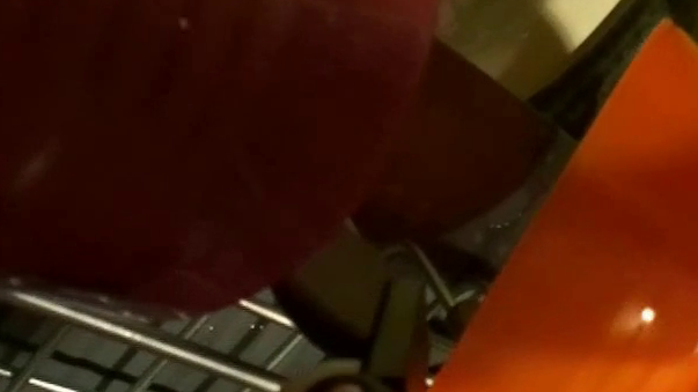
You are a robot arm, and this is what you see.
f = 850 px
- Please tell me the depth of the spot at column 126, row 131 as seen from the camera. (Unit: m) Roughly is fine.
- Roughly 0.11m
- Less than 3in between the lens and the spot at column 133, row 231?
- Nope
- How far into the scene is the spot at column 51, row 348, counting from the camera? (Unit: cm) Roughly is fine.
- Roughly 26cm
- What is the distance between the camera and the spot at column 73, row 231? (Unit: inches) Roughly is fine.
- Roughly 5in
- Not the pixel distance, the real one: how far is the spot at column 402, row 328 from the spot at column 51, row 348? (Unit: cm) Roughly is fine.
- Roughly 16cm
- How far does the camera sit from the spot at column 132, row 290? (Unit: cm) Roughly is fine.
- Roughly 13cm
